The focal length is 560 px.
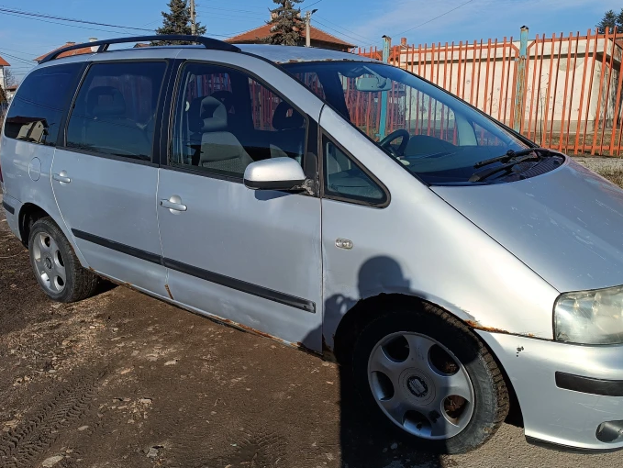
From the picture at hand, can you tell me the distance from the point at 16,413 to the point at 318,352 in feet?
5.37

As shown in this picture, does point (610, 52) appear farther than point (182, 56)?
Yes

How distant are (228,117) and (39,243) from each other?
2.21 metres

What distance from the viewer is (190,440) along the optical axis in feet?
8.78

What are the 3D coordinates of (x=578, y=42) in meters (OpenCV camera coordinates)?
(4.24, -3.04, 8.70)

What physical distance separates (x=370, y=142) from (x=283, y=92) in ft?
1.86

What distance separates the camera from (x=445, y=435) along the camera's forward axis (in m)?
2.42

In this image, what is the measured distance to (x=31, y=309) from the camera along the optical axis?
4.35 meters

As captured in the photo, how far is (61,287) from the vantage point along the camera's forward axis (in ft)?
14.3

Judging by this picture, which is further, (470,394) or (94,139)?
(94,139)

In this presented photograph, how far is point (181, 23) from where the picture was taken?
41189 mm

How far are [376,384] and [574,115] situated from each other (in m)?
14.5

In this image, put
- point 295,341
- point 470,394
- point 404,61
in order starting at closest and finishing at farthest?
1. point 470,394
2. point 295,341
3. point 404,61

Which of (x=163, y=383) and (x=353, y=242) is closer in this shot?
(x=353, y=242)

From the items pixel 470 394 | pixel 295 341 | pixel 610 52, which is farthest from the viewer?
pixel 610 52

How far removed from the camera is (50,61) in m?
4.39

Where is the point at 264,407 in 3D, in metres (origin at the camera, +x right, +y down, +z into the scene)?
(-0.24, 0.91, 2.92)

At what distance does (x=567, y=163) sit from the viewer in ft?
10.2

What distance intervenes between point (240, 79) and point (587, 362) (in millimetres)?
2152

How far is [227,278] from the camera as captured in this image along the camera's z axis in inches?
117

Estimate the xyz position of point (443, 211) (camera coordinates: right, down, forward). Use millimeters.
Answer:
(536, -91, 2238)

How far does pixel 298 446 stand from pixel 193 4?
35480mm

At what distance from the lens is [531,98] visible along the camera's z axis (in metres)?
9.46
